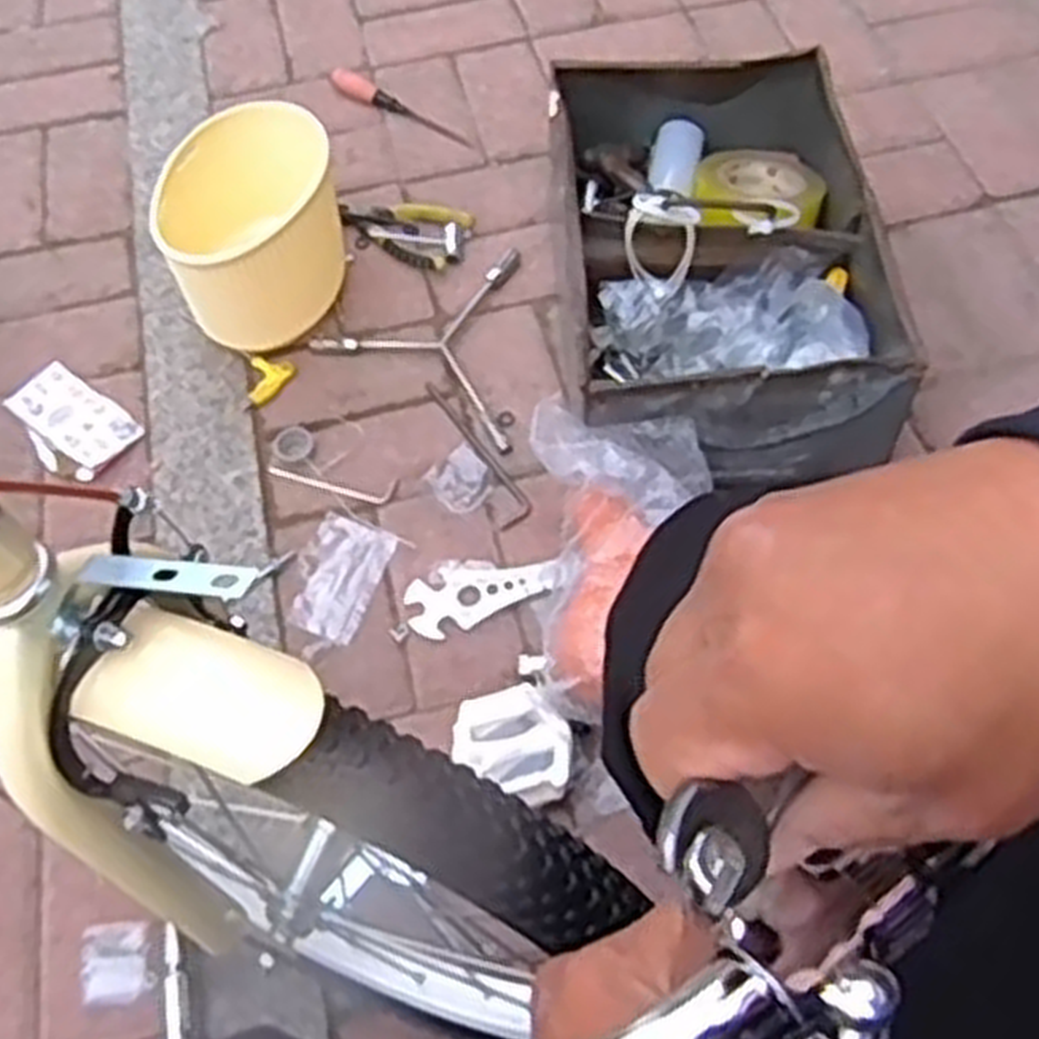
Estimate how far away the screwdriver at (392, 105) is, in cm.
140.8
